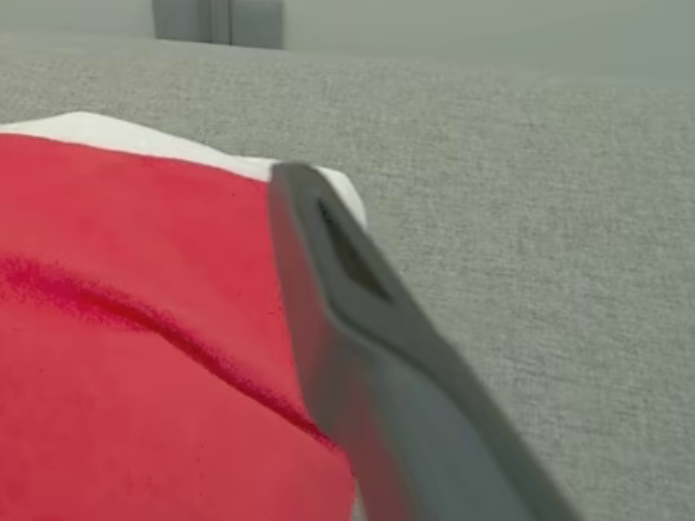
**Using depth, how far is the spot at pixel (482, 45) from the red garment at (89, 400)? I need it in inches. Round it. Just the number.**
21

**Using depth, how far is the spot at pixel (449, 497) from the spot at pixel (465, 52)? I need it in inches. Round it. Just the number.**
25

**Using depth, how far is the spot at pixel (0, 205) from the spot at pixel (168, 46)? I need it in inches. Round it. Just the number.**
7

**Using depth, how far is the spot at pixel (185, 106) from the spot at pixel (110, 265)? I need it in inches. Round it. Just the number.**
6

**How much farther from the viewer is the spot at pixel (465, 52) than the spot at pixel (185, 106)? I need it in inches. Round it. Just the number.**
13

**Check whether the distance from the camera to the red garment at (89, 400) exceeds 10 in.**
nope

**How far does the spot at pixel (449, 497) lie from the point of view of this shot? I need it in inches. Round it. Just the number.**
3

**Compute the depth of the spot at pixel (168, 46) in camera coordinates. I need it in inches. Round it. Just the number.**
15

